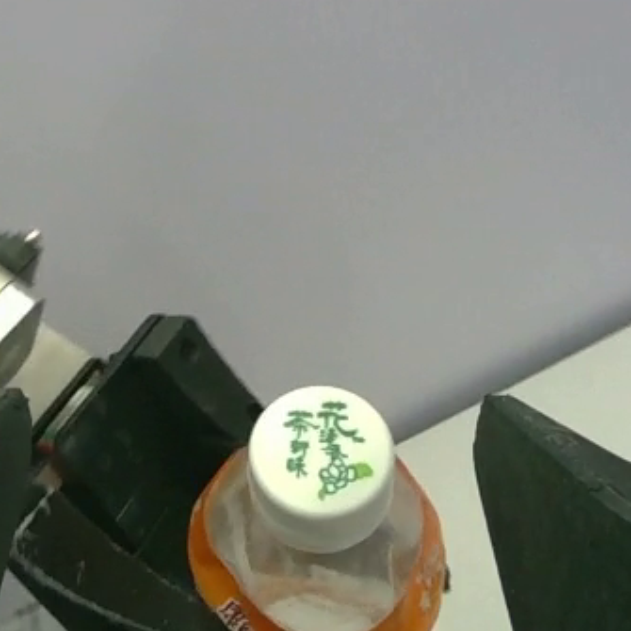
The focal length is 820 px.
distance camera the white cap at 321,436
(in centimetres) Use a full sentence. In camera coordinates, the white cap at 321,436 has a depth of 17 cm.
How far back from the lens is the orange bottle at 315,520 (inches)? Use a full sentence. The orange bottle at 315,520 appears at a camera distance of 6 in.
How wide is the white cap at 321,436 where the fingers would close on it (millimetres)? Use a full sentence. From the image, the width of the white cap at 321,436 is estimated at 29 mm.
